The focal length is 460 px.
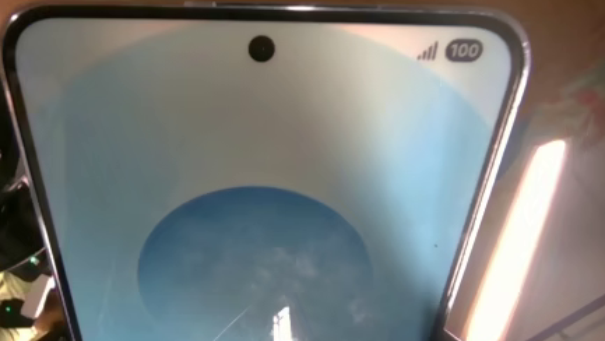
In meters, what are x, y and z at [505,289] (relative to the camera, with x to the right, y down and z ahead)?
(0.879, 0.525, 2.063)

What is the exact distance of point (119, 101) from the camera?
0.06 metres

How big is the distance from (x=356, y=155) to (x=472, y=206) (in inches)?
0.82

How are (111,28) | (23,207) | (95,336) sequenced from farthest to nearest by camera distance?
(23,207) > (95,336) > (111,28)

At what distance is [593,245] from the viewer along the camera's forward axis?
2.32 metres

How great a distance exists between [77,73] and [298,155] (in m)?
0.03

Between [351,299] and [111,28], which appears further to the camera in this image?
[351,299]

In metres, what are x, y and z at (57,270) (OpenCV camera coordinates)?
(-0.042, 0.017, 0.073)

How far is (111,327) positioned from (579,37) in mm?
991

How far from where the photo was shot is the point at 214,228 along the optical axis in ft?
0.24

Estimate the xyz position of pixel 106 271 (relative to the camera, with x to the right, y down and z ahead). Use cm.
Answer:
(-3.3, 1.7, 7.4)

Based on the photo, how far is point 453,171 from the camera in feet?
0.23

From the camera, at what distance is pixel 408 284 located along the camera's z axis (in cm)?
8.0

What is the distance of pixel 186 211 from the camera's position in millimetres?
70

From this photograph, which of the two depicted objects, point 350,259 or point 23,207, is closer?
point 350,259

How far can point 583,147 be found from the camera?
2627 millimetres

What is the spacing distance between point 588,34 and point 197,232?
99.1 cm

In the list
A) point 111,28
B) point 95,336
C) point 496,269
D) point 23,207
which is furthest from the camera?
point 496,269

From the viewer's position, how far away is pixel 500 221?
2.23m

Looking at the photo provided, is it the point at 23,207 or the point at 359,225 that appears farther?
the point at 23,207

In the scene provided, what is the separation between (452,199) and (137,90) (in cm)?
5.0

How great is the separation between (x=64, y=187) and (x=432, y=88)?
57mm

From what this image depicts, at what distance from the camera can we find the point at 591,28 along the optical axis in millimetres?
870
